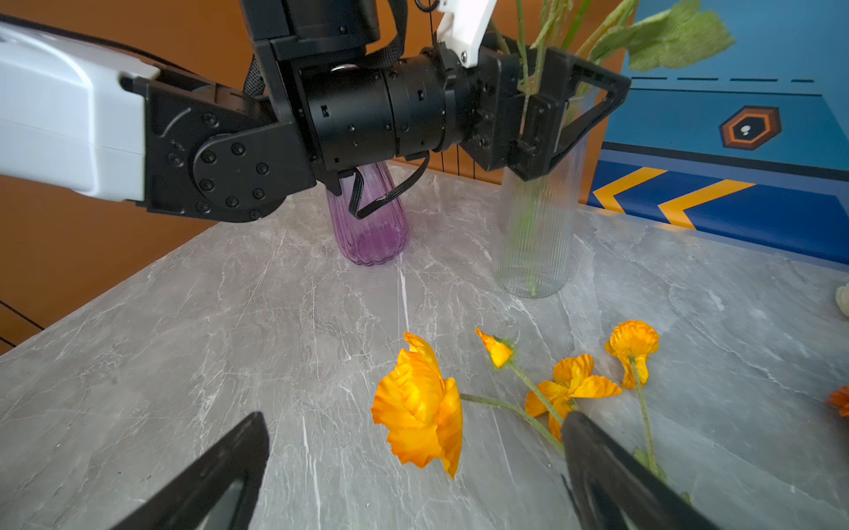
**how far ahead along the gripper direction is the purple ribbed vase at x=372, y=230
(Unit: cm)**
30.0

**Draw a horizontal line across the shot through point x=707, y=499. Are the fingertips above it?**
yes

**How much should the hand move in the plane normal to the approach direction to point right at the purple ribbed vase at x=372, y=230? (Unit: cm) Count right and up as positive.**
(-5.1, -5.9)

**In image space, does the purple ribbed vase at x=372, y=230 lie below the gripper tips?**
no

